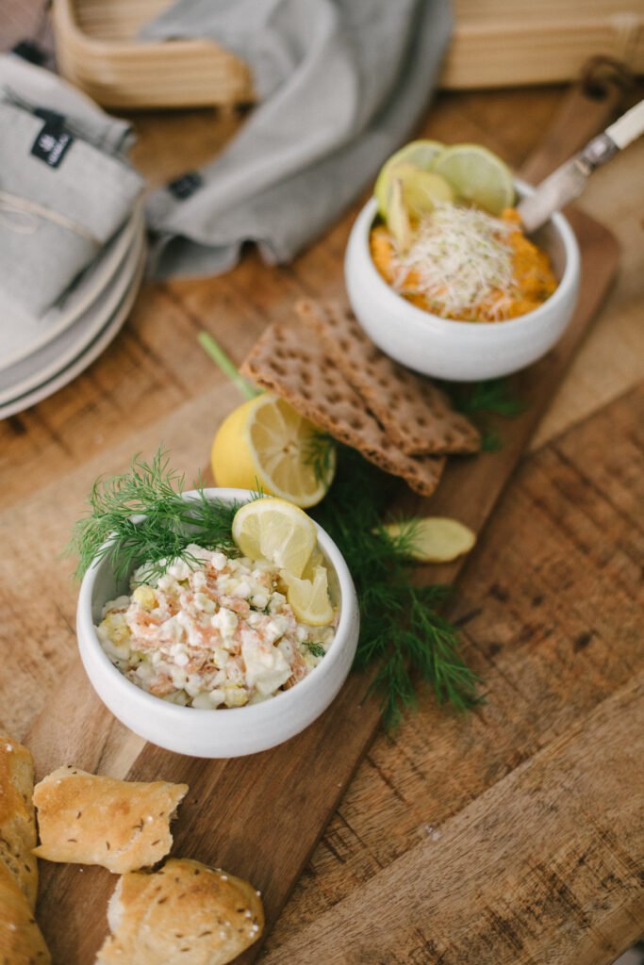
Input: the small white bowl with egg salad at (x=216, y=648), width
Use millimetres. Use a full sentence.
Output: Width-wise, the small white bowl with egg salad at (x=216, y=648) comes in at 113 millimetres.
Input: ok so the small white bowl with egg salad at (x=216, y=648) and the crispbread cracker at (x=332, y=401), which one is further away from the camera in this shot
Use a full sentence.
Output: Between the small white bowl with egg salad at (x=216, y=648) and the crispbread cracker at (x=332, y=401), the object deeper in the scene is the crispbread cracker.
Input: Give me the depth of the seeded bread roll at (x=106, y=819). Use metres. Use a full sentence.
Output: Seen from the camera, the seeded bread roll at (x=106, y=819) lies at a depth of 0.542 metres.
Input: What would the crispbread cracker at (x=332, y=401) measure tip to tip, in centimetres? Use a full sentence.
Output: Taking its longest dimension, the crispbread cracker at (x=332, y=401) measures about 11.3 centimetres.
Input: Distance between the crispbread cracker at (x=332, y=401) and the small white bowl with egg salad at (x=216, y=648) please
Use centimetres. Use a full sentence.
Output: A string stretched from the crispbread cracker at (x=332, y=401) to the small white bowl with egg salad at (x=216, y=648) would measure 16.7 centimetres.
